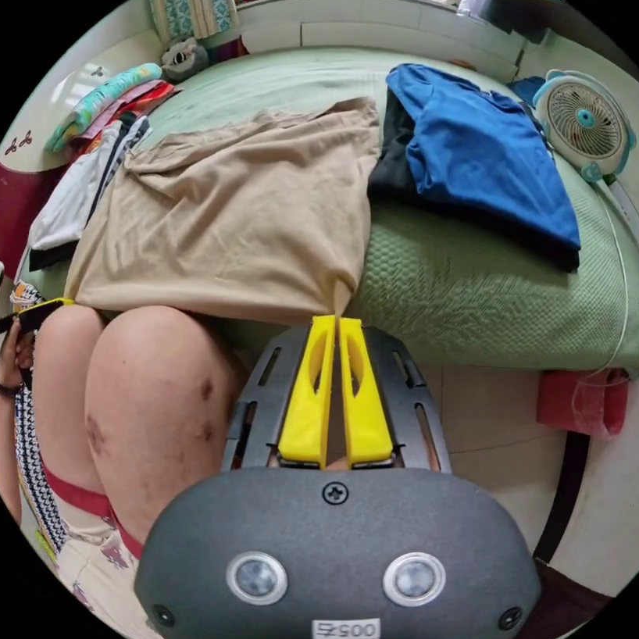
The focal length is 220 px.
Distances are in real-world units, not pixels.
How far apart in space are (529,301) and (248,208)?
32.7 cm

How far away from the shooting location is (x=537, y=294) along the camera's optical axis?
0.559 ft

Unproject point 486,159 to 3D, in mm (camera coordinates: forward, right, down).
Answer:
(141, 160, -163)

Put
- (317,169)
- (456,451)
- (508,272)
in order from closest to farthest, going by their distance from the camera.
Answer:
(508,272)
(317,169)
(456,451)

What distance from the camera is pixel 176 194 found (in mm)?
230

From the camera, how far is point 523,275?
0.172 meters

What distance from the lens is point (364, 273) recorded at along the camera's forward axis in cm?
19.8

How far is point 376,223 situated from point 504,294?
156 mm

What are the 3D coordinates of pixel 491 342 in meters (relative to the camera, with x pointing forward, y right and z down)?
(0.193, 0.190, 0.025)

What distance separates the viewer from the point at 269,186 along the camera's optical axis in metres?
0.213

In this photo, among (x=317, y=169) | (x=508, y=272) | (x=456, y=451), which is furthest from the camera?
(x=456, y=451)

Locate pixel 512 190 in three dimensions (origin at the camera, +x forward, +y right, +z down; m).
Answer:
(0.143, 0.191, -0.136)

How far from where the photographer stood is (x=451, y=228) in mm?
182

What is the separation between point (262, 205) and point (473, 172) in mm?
211

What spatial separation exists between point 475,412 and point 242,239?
79.8cm

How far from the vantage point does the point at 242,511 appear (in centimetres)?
4.0

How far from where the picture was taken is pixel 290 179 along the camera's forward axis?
0.707 ft

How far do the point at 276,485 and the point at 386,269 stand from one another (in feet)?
0.614

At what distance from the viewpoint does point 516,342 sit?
18.7cm

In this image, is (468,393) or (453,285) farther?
(468,393)

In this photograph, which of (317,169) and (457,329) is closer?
(457,329)

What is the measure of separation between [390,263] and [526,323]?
0.590 feet
